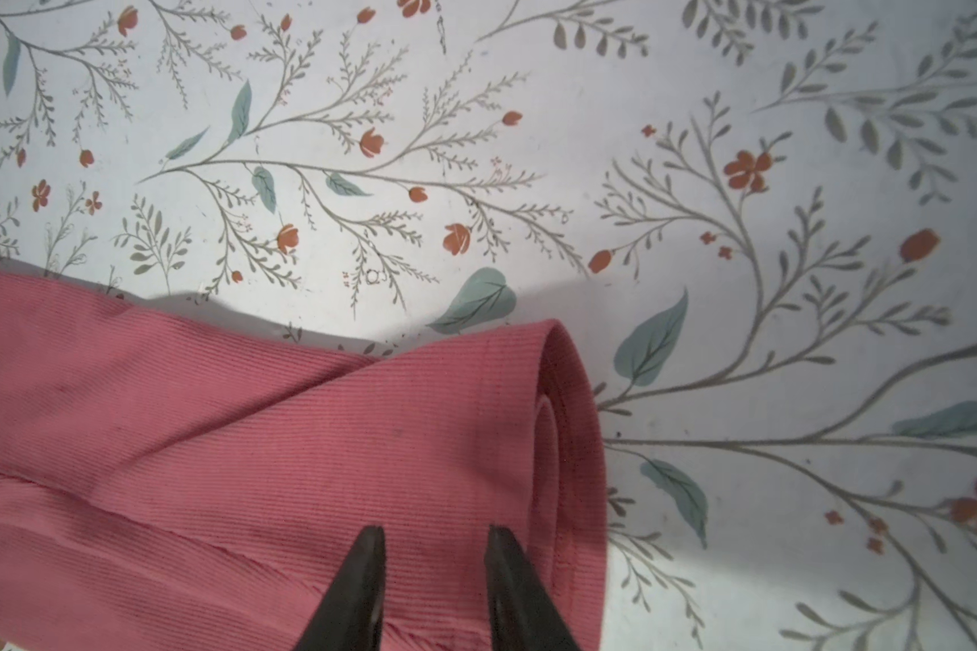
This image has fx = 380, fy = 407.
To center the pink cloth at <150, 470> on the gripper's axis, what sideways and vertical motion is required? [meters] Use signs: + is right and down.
(-0.121, 0.035)

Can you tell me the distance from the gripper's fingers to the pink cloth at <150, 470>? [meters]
0.140

